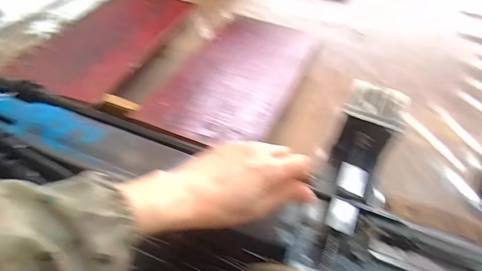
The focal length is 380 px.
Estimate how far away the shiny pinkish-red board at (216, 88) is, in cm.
57.9
